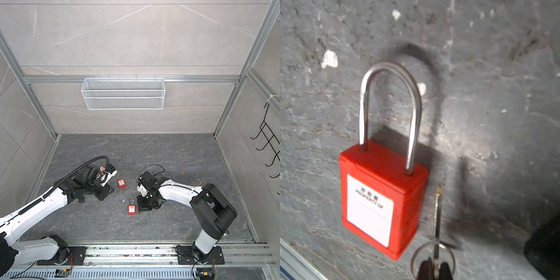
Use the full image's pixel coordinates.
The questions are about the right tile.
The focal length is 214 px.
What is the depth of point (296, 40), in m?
0.113
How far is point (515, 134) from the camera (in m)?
0.078
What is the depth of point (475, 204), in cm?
9.7
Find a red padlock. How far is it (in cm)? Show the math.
Location: (381, 197)
Edge pixels: (367, 242), (405, 67)
Span in pixels = sqrt((405 - 367)^2 + (242 - 67)^2) = 179 px
Actual span ≈ 8.4 cm
Distance from the camera = focal length * actual span / span in pixels = 214 * 8.4 / 179 = 10.0 cm
